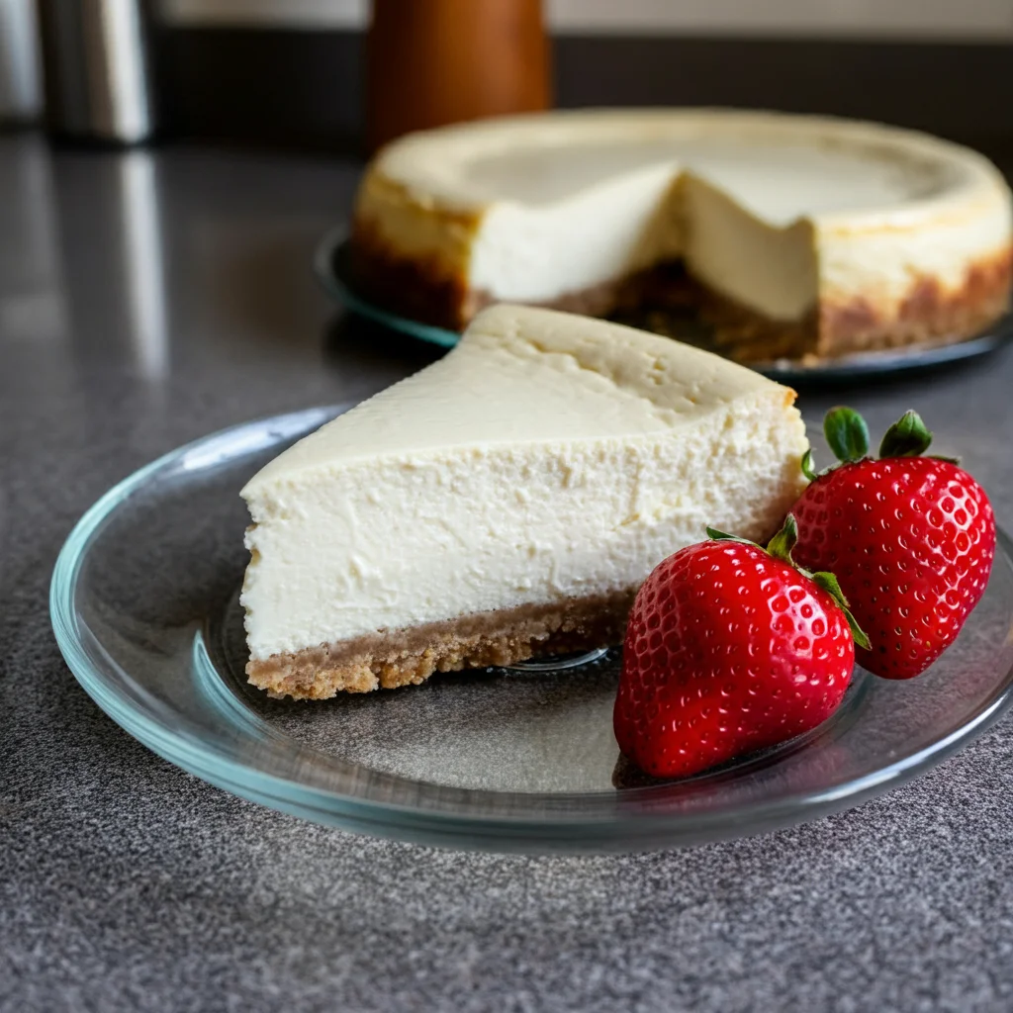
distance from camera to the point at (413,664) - 37 cm
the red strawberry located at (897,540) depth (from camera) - 34 cm
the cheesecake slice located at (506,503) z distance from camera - 37 cm
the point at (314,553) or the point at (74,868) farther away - the point at (314,553)
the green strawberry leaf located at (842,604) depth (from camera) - 33 cm
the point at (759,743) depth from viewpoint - 33 cm
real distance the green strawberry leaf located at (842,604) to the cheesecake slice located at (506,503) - 7 cm
